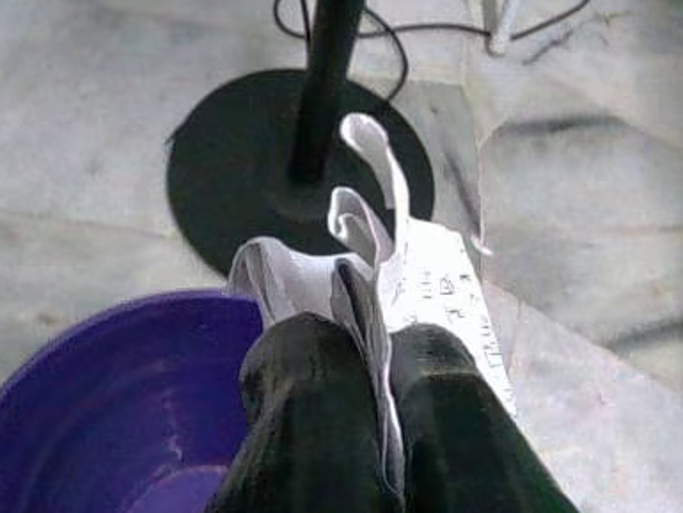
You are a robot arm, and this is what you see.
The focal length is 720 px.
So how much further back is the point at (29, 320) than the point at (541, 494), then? Close to 62.3 centimetres.
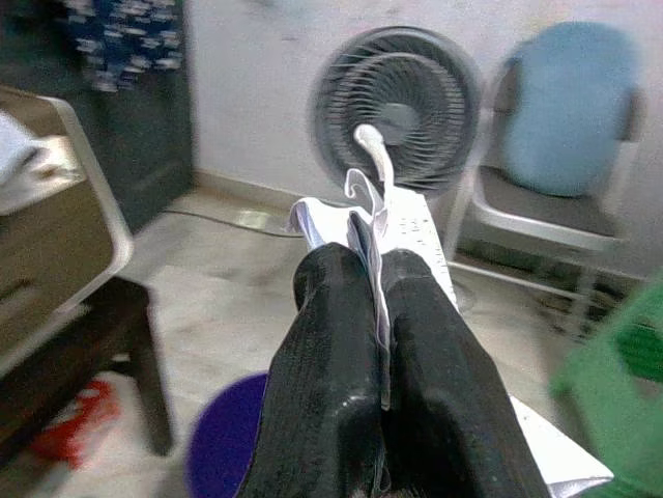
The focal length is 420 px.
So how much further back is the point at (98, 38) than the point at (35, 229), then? Close to 50.2 centimetres.
